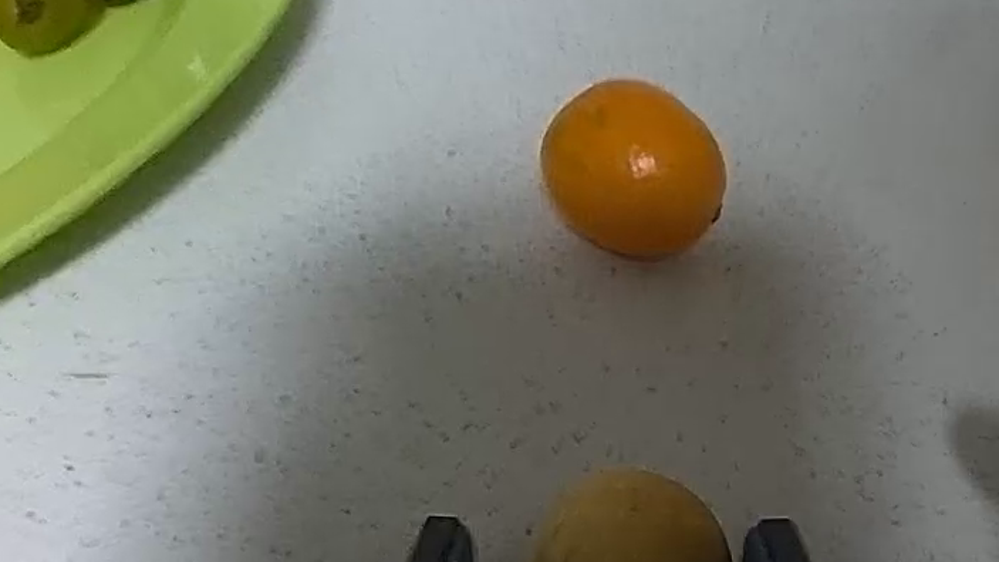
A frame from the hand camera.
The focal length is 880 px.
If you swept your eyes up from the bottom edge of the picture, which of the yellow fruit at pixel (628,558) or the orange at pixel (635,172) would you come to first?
the yellow fruit

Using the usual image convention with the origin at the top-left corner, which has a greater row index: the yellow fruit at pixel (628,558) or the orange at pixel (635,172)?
the yellow fruit

